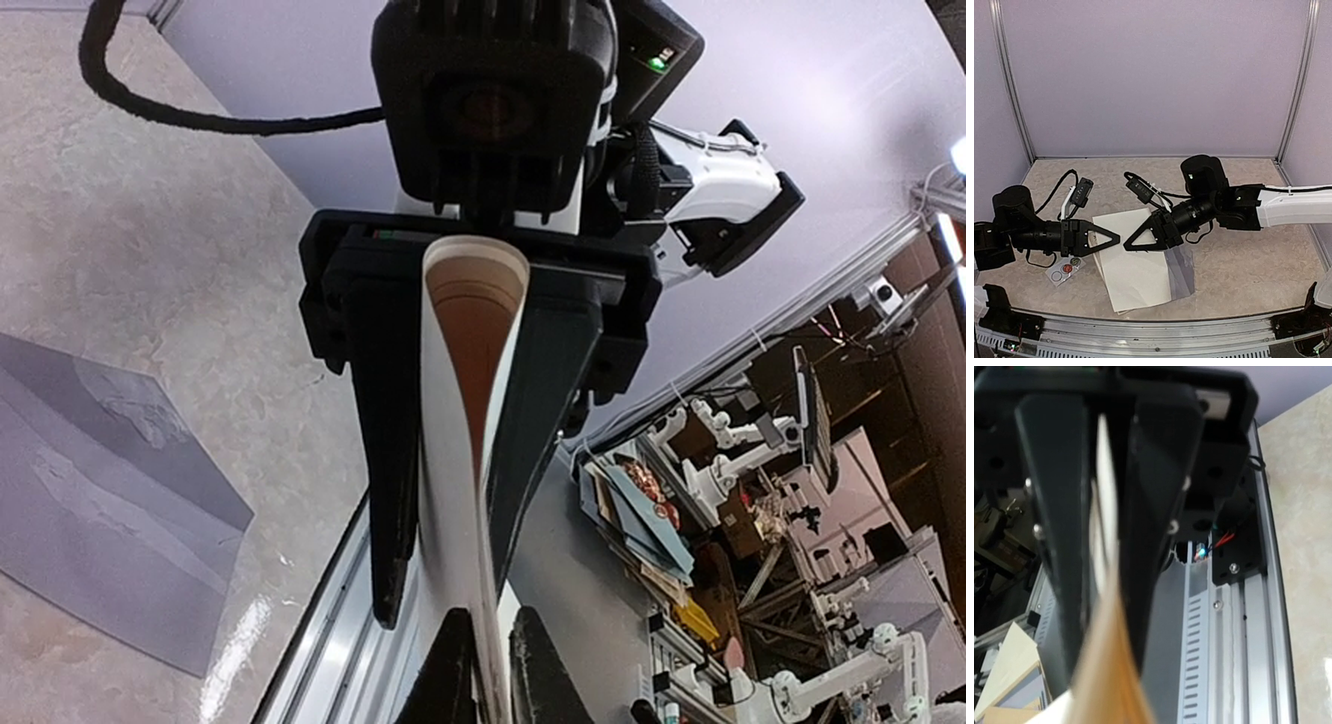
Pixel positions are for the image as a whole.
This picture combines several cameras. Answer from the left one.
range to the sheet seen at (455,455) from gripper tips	3.5 centimeters.
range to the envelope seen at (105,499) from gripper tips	29.1 centimeters.
